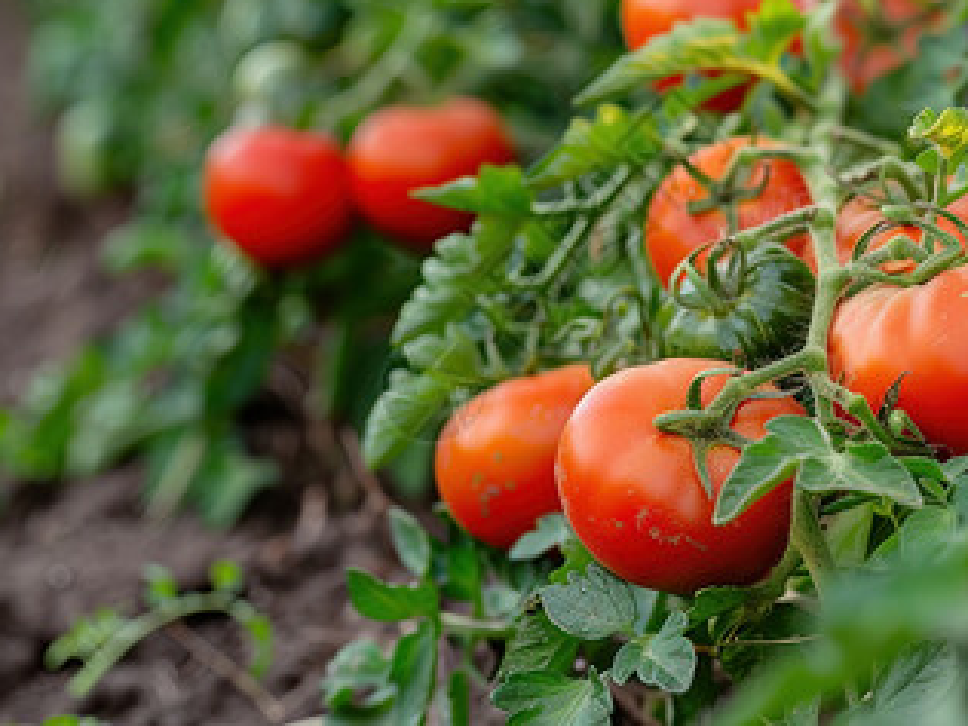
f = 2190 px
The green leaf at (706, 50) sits 74.8 centimeters from the camera.
